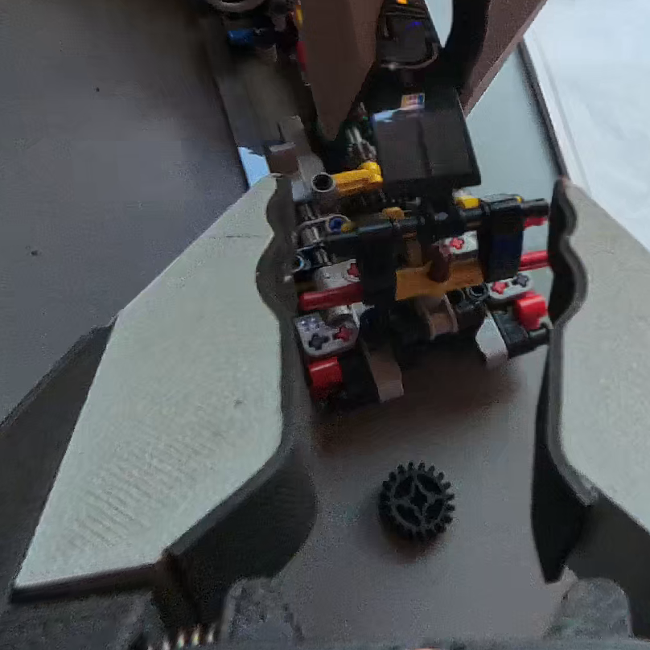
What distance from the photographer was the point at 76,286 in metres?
0.213

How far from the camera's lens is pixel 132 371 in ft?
0.297

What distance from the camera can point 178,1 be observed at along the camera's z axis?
10.18 inches

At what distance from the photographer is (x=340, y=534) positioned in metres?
0.184
